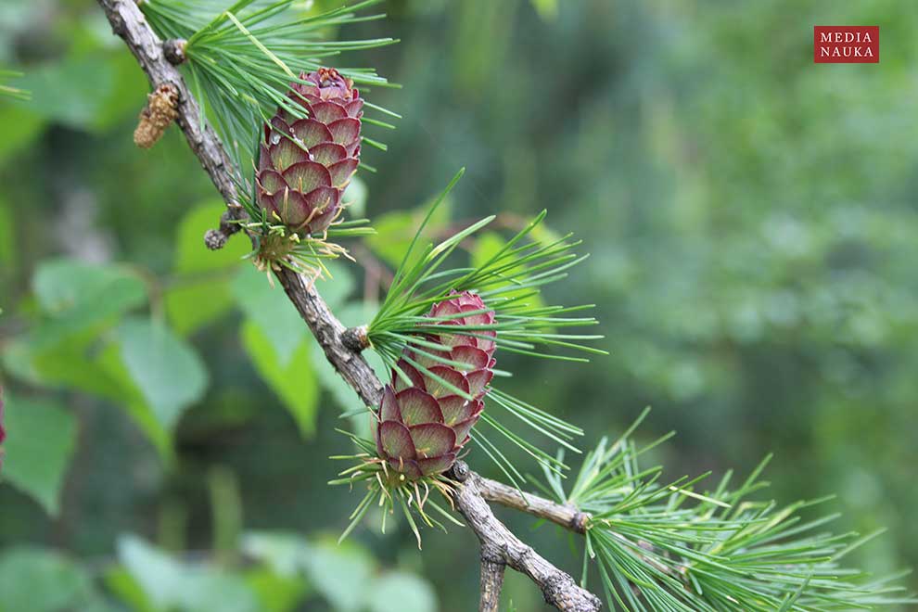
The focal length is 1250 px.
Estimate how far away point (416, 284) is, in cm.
19.0
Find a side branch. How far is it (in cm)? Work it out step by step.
Location: (534, 505)
Edge pixels: (478, 485), (586, 524)
Span in pixels = sqrt((586 - 478)**2 + (524 - 485)**2) = 115 px
Actual span ~ 1.8 cm
Depth = focal length * actual span / span in pixels = 1250 * 1.8 / 115 = 19.6 cm
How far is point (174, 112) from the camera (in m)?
0.194
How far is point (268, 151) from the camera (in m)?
0.189
